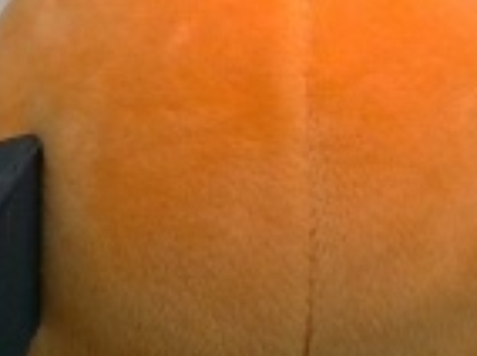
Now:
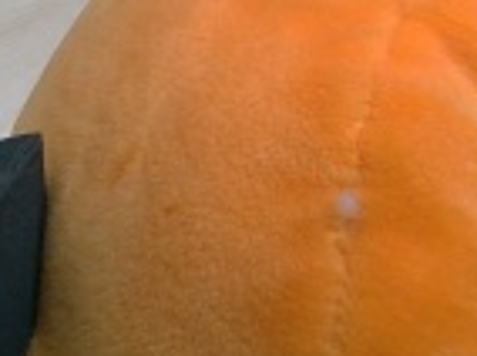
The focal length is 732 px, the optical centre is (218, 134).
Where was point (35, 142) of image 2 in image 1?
on the gripper
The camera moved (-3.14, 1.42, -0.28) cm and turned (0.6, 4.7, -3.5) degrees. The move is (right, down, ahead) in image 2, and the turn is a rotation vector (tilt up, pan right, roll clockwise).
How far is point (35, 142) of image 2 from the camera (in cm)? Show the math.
Same point in image 1: it moves with the camera, so can't triangulate
Depth ≈ 9.2 cm
